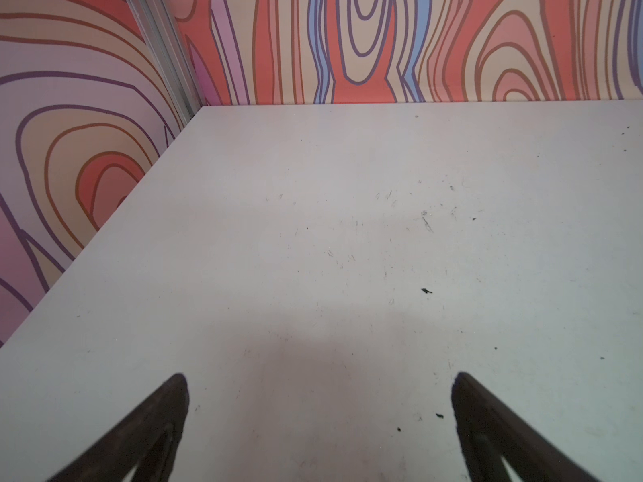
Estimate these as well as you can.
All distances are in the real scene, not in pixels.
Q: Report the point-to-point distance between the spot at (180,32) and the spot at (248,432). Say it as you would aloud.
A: Forty-seven centimetres
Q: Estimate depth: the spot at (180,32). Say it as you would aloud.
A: Thirty-eight centimetres
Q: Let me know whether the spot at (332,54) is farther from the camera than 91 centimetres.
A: No
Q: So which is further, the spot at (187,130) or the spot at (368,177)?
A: The spot at (187,130)
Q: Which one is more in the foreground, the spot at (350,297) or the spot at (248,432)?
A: The spot at (248,432)
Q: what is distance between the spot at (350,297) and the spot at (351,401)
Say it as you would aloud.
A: Six centimetres
